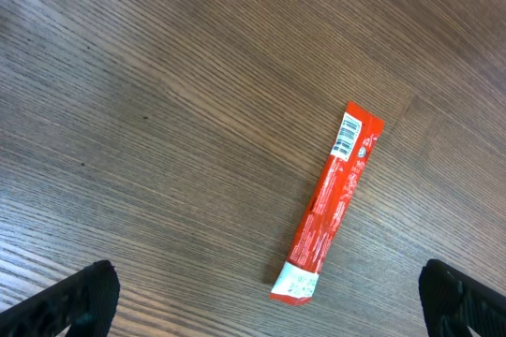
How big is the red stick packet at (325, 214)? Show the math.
Real size ≈ 15.3 cm
Edge pixels: (289, 303), (367, 112)
Size in pixels = √((367 - 289)² + (303 - 112)²) = 206 px
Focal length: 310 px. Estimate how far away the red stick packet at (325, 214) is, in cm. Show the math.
Depth = focal length × real size / size in pixels = 310 × 15.3 / 206 = 23.0 cm
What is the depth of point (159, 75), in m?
0.186
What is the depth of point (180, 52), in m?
0.187
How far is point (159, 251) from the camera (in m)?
0.203
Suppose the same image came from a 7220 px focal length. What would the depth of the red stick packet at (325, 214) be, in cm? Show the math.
Depth = focal length × real size / size in pixels = 7220 × 15.3 / 206 = 536.2 cm
